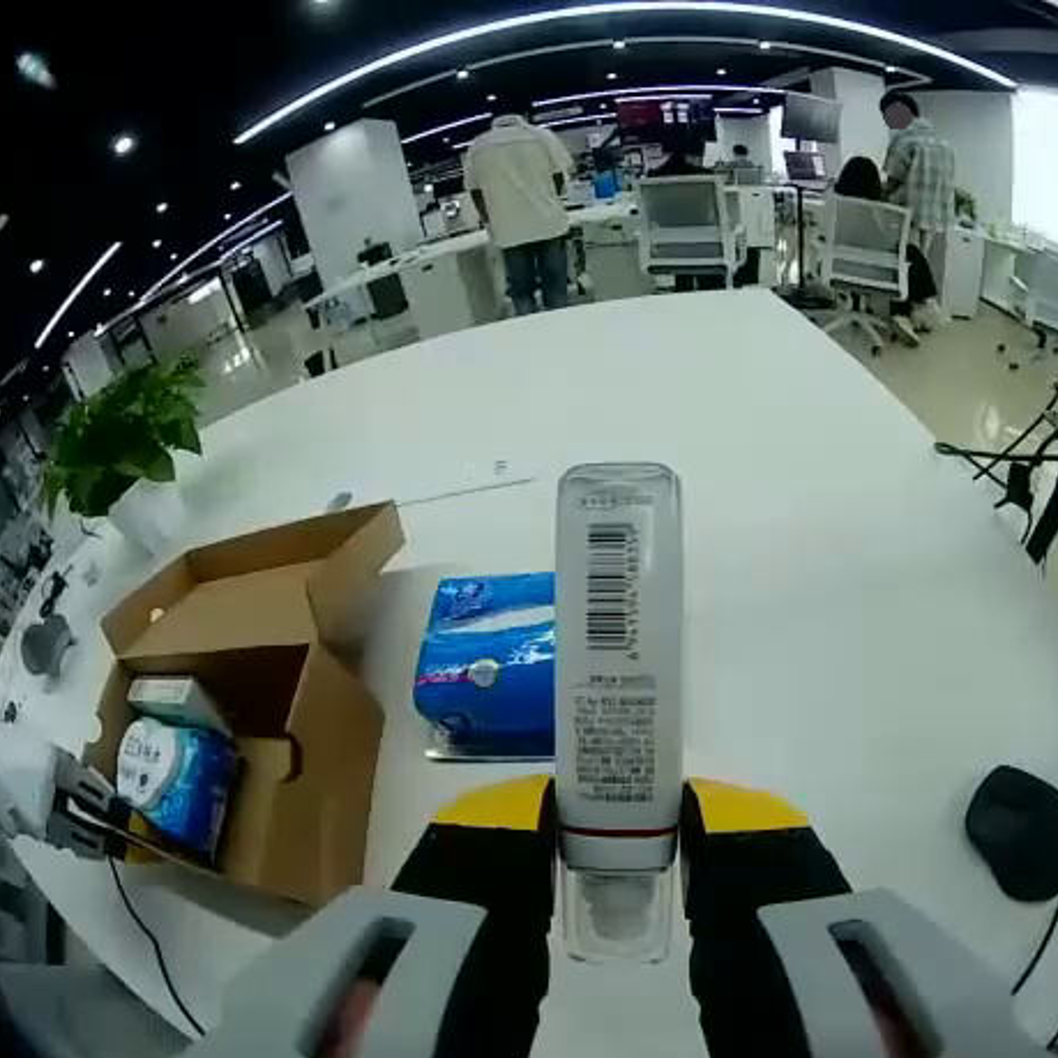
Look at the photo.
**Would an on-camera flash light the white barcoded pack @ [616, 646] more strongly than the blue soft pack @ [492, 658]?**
yes

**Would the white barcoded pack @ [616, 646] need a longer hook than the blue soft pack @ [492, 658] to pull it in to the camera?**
no

